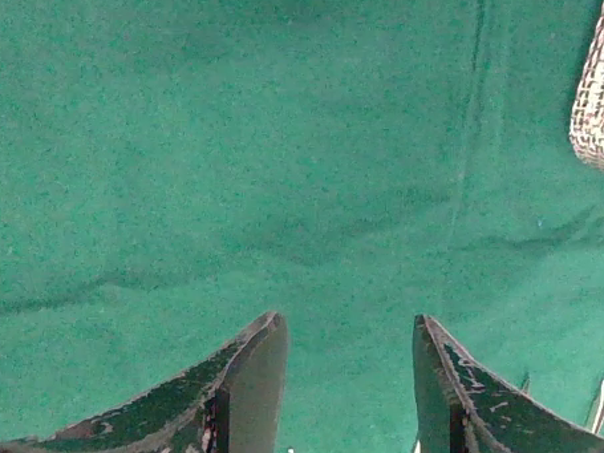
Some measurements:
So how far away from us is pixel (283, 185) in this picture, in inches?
10.1 in.
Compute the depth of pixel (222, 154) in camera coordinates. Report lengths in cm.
24.2 cm.
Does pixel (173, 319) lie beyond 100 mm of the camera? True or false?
True.
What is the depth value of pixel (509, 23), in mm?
262 mm.
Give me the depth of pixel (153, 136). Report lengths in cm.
23.0 cm.
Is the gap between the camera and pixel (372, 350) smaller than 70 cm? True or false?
True.
